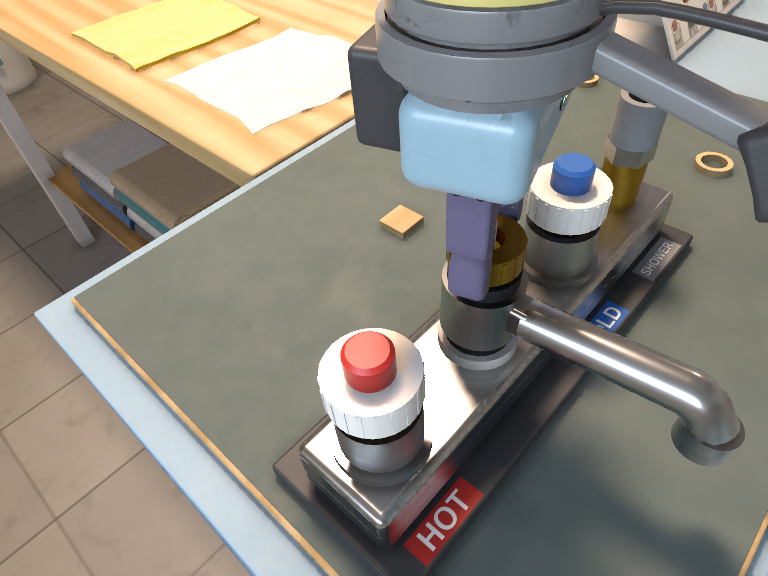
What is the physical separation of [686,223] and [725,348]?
0.396ft

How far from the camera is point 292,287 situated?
1.334ft

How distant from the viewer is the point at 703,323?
35.7 centimetres

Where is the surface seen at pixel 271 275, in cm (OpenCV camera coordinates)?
(-8.6, -1.0, 41.7)

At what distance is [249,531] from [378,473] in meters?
0.10

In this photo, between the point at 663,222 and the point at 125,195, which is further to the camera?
the point at 125,195

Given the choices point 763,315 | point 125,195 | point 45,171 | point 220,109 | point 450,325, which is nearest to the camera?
point 450,325

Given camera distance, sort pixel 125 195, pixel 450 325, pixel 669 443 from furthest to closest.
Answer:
1. pixel 125 195
2. pixel 669 443
3. pixel 450 325

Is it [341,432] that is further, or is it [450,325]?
[450,325]

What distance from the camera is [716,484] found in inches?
11.27

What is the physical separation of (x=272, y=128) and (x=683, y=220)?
40.4cm

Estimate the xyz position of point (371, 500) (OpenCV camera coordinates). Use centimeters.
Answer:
(-0.6, 9.6, 24.8)

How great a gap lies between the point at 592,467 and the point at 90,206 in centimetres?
160.0

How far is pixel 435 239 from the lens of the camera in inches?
16.98

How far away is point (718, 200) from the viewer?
17.28 inches

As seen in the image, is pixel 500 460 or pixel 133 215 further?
pixel 133 215

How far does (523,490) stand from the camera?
291mm

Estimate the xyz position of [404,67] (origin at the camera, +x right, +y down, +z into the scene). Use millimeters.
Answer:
(6, -61, 151)

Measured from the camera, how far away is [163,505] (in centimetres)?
121.7

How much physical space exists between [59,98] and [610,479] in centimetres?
304.5

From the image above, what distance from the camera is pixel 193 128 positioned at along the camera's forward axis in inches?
23.47

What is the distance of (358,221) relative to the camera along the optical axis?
0.45m

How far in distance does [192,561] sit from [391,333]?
1.12 m
